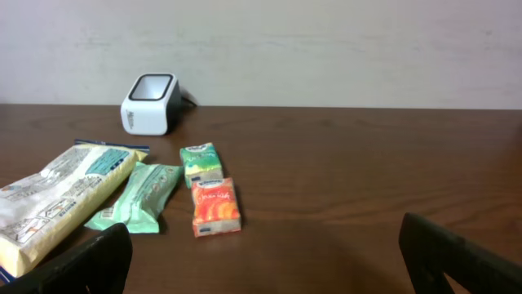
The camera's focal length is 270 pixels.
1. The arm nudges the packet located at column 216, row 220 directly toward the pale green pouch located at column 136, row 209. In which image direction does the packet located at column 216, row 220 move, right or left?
Left
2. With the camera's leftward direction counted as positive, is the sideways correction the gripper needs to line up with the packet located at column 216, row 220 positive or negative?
Positive
